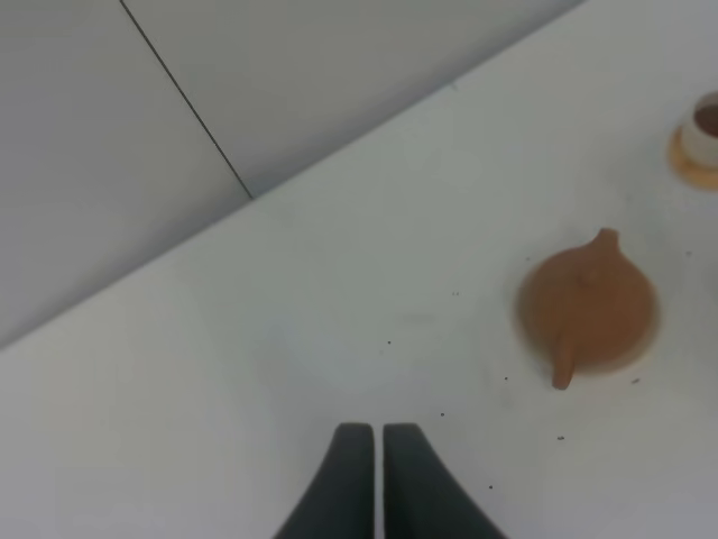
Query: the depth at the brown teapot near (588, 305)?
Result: 50 cm
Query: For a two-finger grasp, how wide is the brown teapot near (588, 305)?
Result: 10 cm
